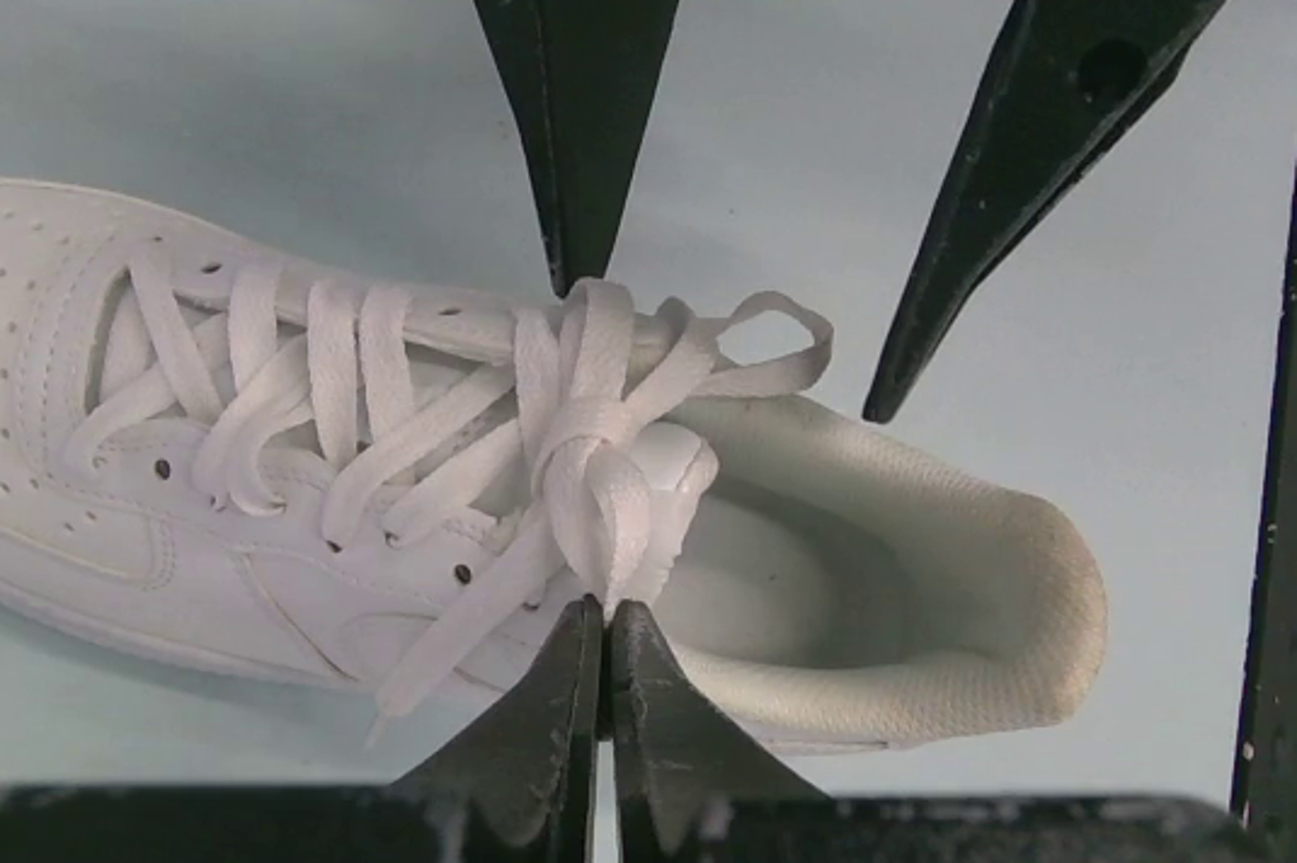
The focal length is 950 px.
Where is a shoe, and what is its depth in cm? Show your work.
Position in the image: (207, 449)
Edge pixels: (426, 697), (487, 297)
Size in pixels = √((487 − 426)² + (697 − 297)²) = 405 px
True size ≈ 7.7 cm
Distance from the camera = focal length × true size ÷ size in pixels = 950 × 7.7 ÷ 405 = 18.1 cm
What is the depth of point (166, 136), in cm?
25.4
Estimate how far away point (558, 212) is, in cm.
17.6
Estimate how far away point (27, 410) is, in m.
0.182
